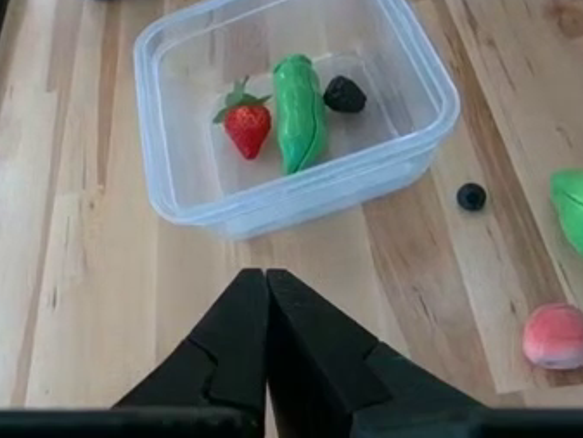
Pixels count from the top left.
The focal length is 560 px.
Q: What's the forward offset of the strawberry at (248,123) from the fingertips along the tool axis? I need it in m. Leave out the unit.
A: 0.26
